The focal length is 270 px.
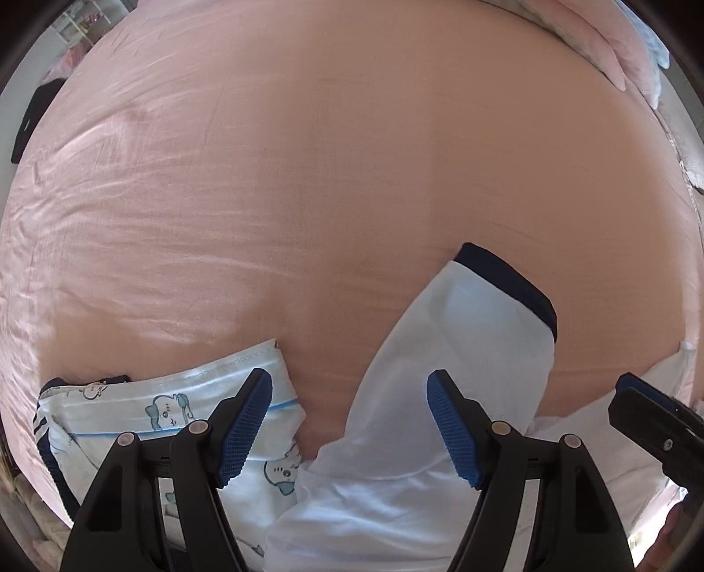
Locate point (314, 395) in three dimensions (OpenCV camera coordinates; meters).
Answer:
(-0.017, 0.049, 0.134)

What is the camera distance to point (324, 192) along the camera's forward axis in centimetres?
14.1

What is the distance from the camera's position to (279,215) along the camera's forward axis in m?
0.141

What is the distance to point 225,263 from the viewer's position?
0.139m

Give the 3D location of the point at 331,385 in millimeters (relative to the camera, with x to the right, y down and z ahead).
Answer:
(-8, 43, 135)

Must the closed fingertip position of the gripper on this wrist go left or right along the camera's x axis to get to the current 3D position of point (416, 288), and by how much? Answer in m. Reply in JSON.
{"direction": "right", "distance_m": 0.036}

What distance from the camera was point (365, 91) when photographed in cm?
14.6

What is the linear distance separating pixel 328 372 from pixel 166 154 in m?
0.191

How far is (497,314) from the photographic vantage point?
4.76 inches

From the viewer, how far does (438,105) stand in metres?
0.145

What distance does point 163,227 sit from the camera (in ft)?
0.464

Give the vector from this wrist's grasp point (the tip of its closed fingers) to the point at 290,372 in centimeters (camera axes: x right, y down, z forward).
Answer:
(-3.0, 0.2, 0.5)

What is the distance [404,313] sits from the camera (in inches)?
5.37

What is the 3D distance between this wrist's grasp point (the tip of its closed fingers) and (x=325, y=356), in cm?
1.4

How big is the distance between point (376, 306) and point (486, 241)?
7.5 centimetres

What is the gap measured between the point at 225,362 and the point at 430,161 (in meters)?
0.165

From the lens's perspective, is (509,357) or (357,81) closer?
(509,357)

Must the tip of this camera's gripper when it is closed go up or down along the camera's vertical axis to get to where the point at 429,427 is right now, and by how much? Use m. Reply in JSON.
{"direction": "down", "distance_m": 0.028}

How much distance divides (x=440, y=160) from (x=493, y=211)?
44 mm

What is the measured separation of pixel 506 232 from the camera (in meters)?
0.139

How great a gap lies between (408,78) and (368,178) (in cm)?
10.3

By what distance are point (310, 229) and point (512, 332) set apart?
11.8 cm

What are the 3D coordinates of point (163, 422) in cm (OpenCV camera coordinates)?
(-11.1, 7.3, 12.3)
